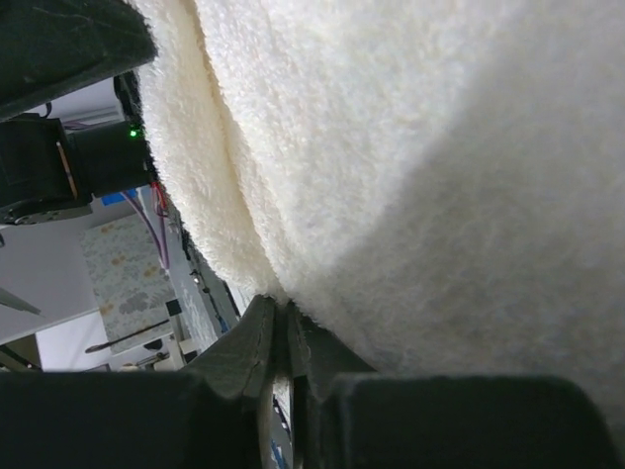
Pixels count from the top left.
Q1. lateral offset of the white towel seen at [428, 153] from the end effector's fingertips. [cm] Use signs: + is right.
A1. 2.5

